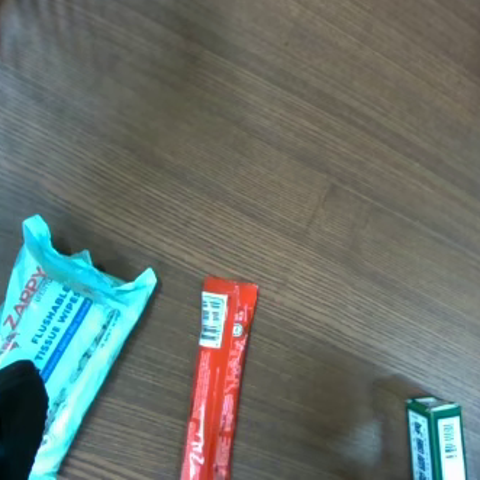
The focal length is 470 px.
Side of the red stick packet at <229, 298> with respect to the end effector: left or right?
I'm going with left.
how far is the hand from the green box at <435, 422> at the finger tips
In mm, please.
That's about 257 mm.
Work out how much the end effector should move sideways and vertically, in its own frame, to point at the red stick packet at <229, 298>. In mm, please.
You'd move 32 mm left and 102 mm down.
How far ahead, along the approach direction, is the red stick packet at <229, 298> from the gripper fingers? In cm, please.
17.4 cm ahead.
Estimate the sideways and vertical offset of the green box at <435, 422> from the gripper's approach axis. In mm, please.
Shift 102 mm right and 184 mm down.
